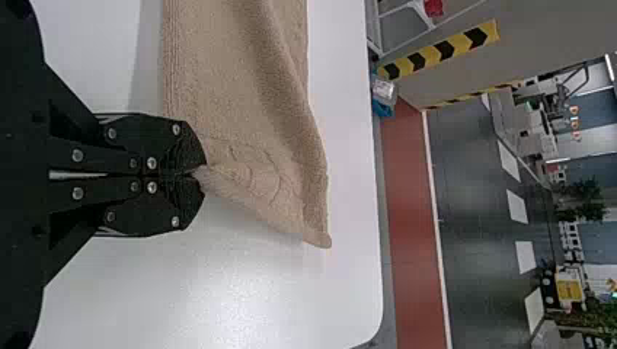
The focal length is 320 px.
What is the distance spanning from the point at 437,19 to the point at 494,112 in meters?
4.774

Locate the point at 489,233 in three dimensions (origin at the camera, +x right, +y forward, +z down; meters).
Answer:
(2.396, 4.266, 0.819)

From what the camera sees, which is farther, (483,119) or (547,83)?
(547,83)

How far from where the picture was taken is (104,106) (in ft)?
0.635

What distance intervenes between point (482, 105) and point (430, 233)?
12.508 feet

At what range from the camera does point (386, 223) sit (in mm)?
2089

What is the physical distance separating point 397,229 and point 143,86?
215.7cm

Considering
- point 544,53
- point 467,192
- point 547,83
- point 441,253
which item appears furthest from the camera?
point 547,83

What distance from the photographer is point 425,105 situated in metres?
2.774

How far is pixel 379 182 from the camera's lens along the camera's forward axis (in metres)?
2.106

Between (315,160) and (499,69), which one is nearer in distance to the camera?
(315,160)

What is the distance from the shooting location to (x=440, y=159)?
10.428 ft

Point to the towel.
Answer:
[232,80]

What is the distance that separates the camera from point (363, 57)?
0.454 meters

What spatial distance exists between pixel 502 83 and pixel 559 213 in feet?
40.296

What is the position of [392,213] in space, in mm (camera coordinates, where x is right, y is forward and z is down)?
(543, 2176, 275)

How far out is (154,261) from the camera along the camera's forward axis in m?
0.201

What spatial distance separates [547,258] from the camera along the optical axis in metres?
8.549
